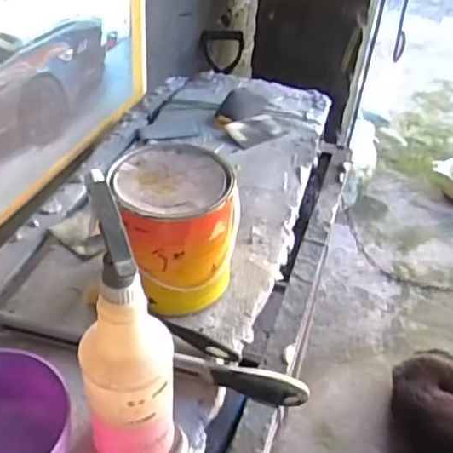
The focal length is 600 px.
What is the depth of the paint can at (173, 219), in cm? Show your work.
Endpoints: (173, 142), (173, 315)
Real size ≈ 22.5 cm
Apparent size = 315 − 142 = 173 px
Distance from the camera = focal length × real size ÷ apparent size = 600 × 22.5 ÷ 173 = 78.0 cm
